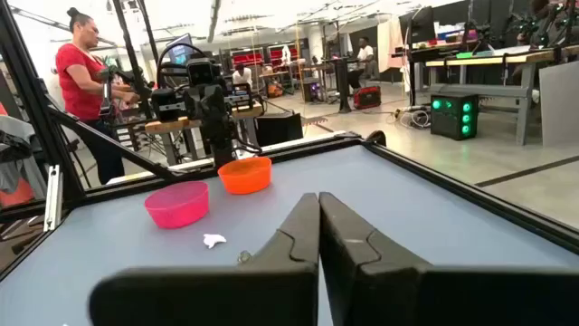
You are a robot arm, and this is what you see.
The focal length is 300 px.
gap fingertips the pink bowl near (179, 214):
44 centimetres
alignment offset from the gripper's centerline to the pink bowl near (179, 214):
left: 20 centimetres / down: 20 centimetres
